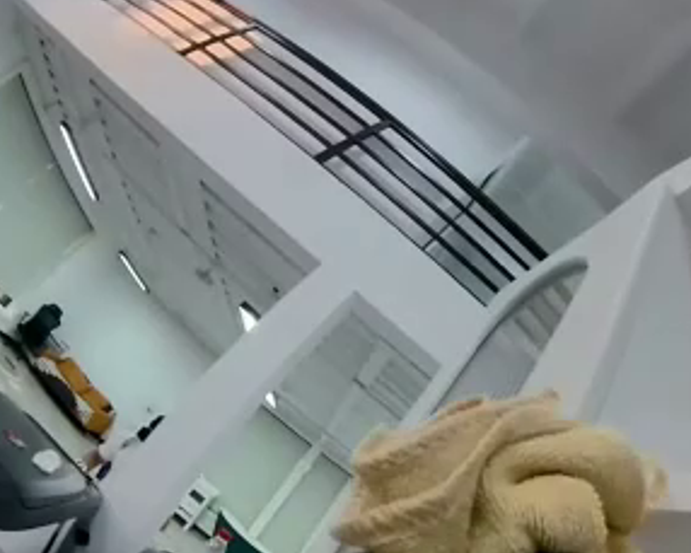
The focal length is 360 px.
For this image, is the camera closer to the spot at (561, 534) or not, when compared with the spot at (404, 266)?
Yes.

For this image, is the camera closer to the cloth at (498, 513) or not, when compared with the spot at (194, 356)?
Yes.

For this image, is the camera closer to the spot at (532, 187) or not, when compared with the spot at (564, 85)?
No.

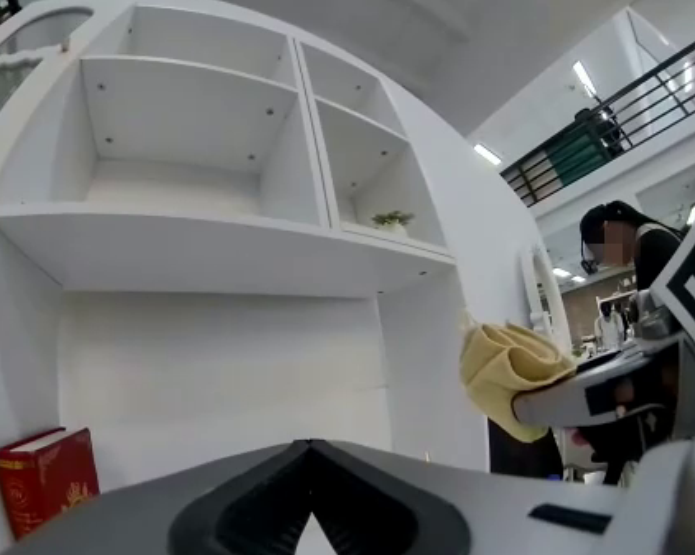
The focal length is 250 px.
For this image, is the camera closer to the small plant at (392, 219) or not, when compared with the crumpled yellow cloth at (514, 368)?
No.

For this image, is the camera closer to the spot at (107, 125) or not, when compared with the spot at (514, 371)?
No.

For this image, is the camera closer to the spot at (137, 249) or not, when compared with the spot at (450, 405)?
Yes.

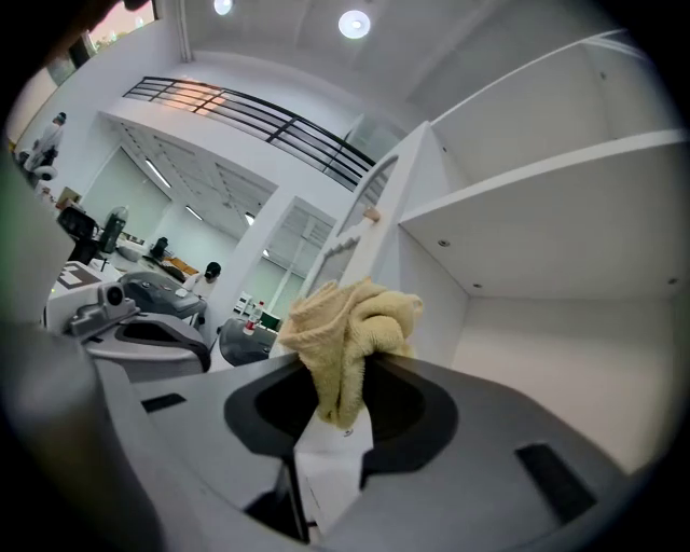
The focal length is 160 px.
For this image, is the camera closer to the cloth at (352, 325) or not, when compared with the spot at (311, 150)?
Yes.

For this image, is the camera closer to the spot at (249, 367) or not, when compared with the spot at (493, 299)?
Yes.

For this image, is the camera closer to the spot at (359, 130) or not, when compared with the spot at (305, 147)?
No.

